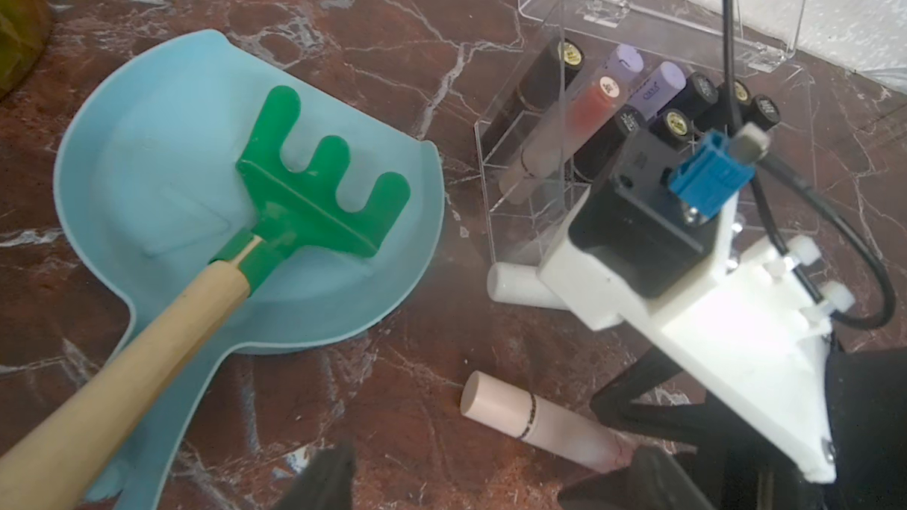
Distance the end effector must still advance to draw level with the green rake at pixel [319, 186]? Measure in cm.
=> The green rake at pixel [319, 186]: 13.5 cm.
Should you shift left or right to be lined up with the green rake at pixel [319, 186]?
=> Should be left.
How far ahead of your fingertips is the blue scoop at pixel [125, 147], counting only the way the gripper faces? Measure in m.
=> It's 0.132 m.
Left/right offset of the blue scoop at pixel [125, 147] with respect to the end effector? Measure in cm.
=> Just about 15.2 cm left.
